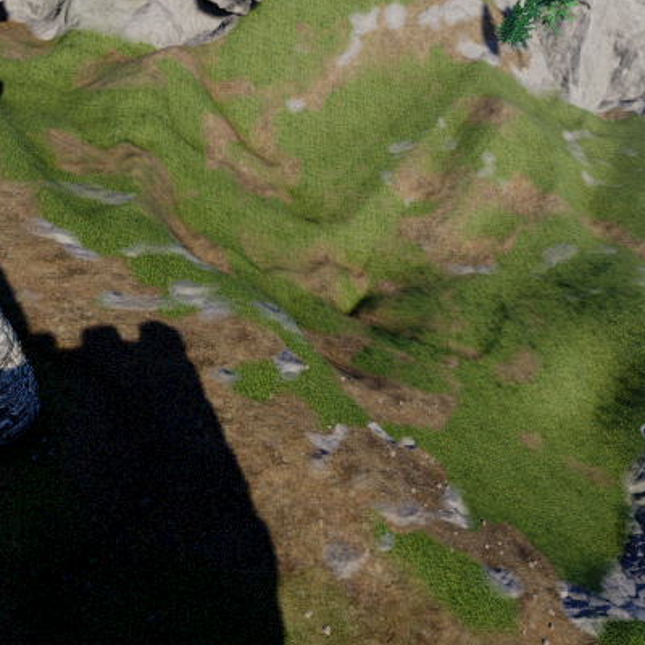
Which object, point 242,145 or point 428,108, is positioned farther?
point 428,108

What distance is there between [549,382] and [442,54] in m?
42.4

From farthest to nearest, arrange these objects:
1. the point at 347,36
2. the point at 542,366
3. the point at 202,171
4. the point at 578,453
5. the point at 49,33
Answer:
the point at 347,36, the point at 49,33, the point at 202,171, the point at 542,366, the point at 578,453

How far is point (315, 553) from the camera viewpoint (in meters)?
19.6

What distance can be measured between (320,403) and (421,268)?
23.3 meters

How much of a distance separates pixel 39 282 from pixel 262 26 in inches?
1541

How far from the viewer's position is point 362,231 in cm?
4648

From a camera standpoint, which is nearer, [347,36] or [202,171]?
[202,171]

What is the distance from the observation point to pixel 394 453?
25747 mm

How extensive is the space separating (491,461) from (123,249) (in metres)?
23.9

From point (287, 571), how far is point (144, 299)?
1482 centimetres

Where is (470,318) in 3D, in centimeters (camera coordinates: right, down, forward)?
(1167, -44, 4002)

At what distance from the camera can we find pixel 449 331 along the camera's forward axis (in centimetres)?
3863

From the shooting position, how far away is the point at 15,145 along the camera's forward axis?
32356 mm

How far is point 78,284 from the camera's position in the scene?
84.9 feet

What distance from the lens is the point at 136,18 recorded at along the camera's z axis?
4756cm

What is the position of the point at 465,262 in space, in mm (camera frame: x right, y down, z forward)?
(13109, -5643, 46153)

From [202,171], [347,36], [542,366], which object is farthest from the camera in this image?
[347,36]

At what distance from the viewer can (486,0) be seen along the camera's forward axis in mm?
62413

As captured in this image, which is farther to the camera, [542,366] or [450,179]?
[450,179]

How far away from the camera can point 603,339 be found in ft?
129

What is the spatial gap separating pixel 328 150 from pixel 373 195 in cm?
711

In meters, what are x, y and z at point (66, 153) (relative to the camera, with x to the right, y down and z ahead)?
(-17.35, -11.63, 35.43)
